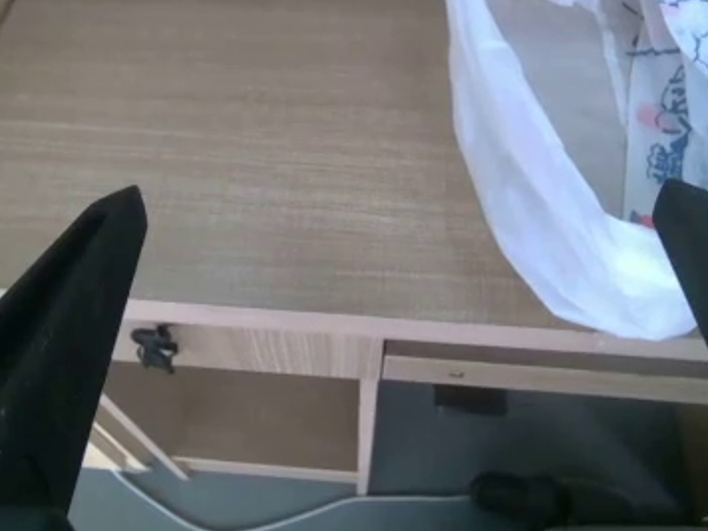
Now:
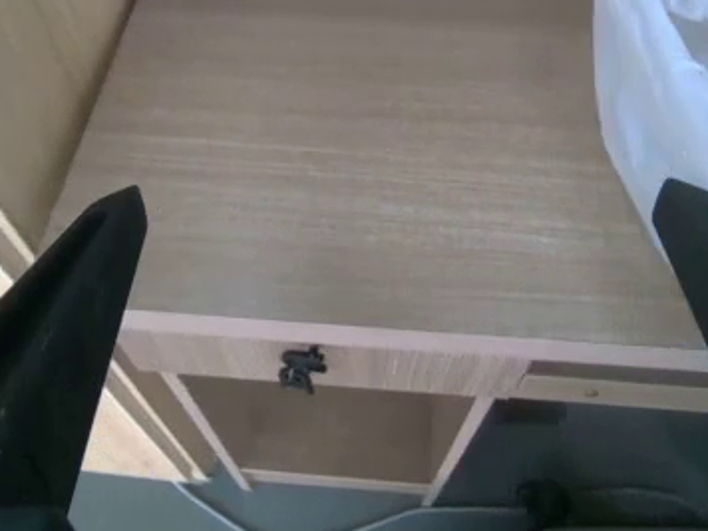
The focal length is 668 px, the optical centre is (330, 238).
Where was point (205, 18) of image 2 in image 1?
[85, 7]
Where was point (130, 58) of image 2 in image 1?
[5, 46]
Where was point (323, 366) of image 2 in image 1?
[173, 345]
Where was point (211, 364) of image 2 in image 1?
hidden
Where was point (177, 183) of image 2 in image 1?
[35, 167]
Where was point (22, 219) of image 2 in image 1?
out of view
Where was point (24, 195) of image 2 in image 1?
out of view
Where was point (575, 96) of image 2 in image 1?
[438, 80]
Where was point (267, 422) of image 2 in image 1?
[200, 411]
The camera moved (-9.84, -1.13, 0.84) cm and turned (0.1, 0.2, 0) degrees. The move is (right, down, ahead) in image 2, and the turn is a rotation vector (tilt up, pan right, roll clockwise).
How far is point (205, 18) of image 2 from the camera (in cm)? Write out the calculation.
Same point in image 1: (85, 7)
Lens distortion: small
Without the rotation = (85, 7) rotated by (-0.1, -0.2, 0) degrees = (82, 8)
Disparity in x = 82 - 205 = -123 px
Pixels from centre = 82 - 330 = -248 px
Depth = (focal length · move right - pixels from centre · move ahead) / disparity = (668 · (-9.84) - (-248) · 0.84) / (-123) = (-6573.12 - (-208.32)) / (-123) = -6364.8 / (-123) = 51.7 cm
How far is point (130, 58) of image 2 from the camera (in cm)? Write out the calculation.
Same point in image 1: (5, 46)
Lens distortion: small
Without the rotation = (5, 46) rotated by (-0.1, -0.2, 0) degrees = (2, 47)
Disparity in x = 2 - 130 = -128 px
Pixels from centre = 2 - 330 = -328 px
Depth = (focal length · move right - pixels from centre · move ahead) / disparity = (668 · (-9.84) - (-328) · 0.84) / (-128) = (-6573.12 - (-275.52)) / (-128) = -6297.6 / (-128) = 49.2 cm
